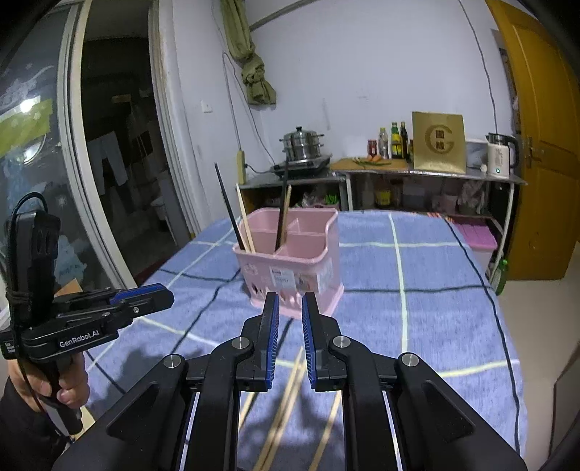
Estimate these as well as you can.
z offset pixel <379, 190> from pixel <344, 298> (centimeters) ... 105.6
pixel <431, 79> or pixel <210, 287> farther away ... pixel <431, 79>
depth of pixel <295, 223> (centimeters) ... 35.9
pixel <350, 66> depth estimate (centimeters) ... 115.7
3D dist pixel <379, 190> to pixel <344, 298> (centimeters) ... 126.3
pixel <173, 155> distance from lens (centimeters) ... 115.8
